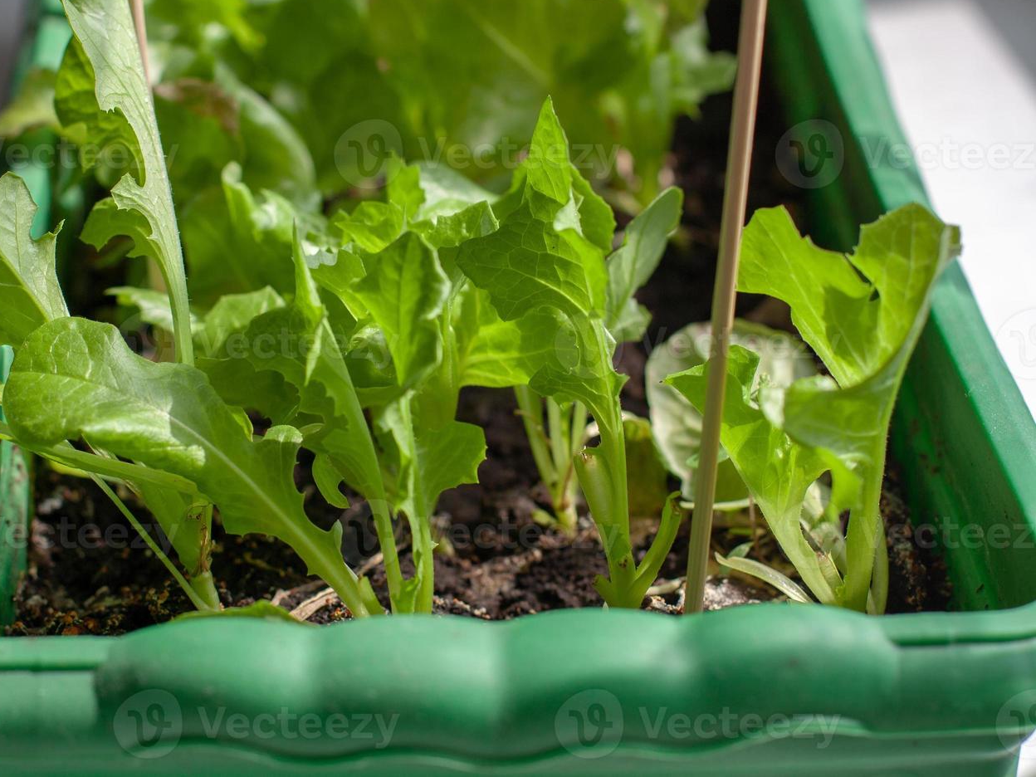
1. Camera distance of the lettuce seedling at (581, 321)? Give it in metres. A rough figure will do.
It's 0.37 metres away.
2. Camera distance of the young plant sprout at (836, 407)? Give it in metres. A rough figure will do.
It's 0.33 metres away.
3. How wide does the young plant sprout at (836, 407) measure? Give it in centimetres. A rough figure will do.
Maybe 4 centimetres.
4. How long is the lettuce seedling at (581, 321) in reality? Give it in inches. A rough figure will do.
I'd say 4 inches.
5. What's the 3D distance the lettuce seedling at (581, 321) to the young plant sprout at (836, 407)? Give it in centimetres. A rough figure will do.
About 6 centimetres apart.
